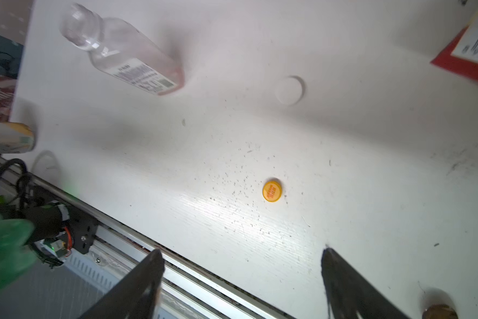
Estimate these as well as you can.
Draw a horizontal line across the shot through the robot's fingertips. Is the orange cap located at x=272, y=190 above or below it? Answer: above
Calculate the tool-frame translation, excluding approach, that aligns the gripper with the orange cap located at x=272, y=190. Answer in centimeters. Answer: 4.3 centimeters to the right, 8.3 centimeters down
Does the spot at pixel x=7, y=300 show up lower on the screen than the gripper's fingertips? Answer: yes
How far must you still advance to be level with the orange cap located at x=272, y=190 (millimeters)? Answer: around 164 millimeters
